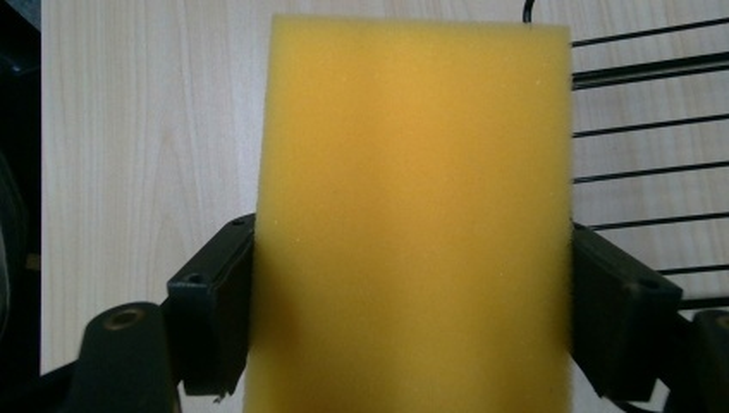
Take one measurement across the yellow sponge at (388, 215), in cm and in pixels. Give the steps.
Real size ≈ 6.0 cm
Edge pixels: (258, 214), (568, 217)
Apparent size = √((568 − 258)² + (217 − 214)²) = 310 px
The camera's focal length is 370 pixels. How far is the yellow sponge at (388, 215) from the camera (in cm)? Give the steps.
Depth = focal length × real size / apparent size = 370 × 6.0 / 310 = 7.2 cm
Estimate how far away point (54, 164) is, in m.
0.195
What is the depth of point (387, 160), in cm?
7.0
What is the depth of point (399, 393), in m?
0.067
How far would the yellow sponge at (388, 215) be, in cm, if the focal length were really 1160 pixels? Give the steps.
Depth = focal length × real size / apparent size = 1160 × 6.0 / 310 = 22.5 cm
